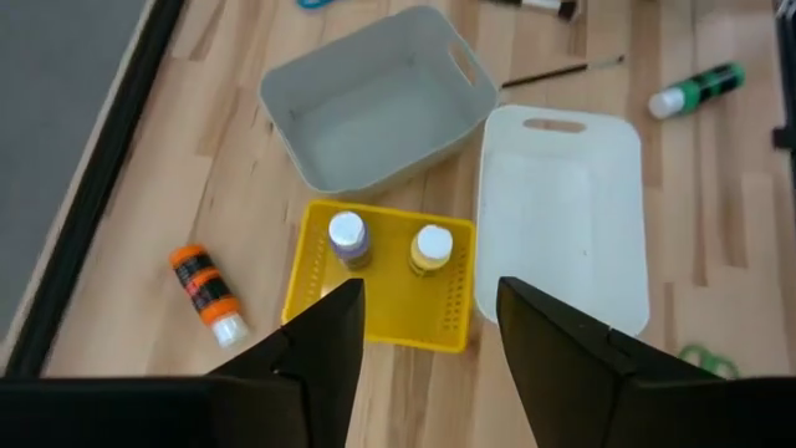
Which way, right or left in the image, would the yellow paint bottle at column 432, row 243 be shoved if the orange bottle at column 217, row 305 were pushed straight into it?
right

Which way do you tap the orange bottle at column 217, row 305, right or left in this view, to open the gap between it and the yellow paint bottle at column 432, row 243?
left

